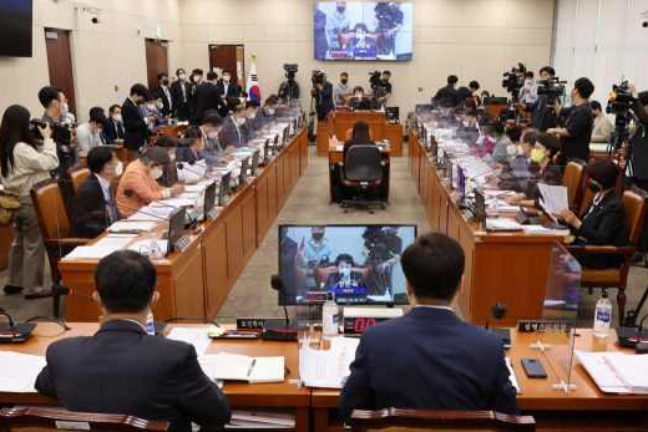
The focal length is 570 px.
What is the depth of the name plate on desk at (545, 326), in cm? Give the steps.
Opposite edges: (517, 326), (571, 326)
Actual size ≈ 22.6 cm
Size in the image = 571 - 517 = 54 px
Depth = focal length * actual size / size in the image = 570 * 22.6 / 54 = 238.6 cm
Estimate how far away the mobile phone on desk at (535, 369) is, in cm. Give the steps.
Opposite edges: (521, 359), (546, 377)
Actual size ≈ 11.7 cm
Size in the image = sqrt((546 - 521)^2 + (377 - 359)^2) = 31 px
Depth = focal length * actual size / size in the image = 570 * 11.7 / 31 = 215.1 cm
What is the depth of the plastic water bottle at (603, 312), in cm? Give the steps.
Opposite edges: (605, 288), (600, 337)
Actual size ≈ 21.0 cm
Size in the image = sqrt((605 - 600)^2 + (337 - 288)^2) = 49 px
Depth = focal length * actual size / size in the image = 570 * 21.0 / 49 = 244.3 cm
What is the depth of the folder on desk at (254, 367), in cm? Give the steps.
Opposite edges: (216, 366), (284, 370)
Actual size ≈ 25.1 cm
Size in the image = sqrt((284 - 216)^2 + (370 - 366)^2) = 68 px
Depth = focal length * actual size / size in the image = 570 * 25.1 / 68 = 210.4 cm
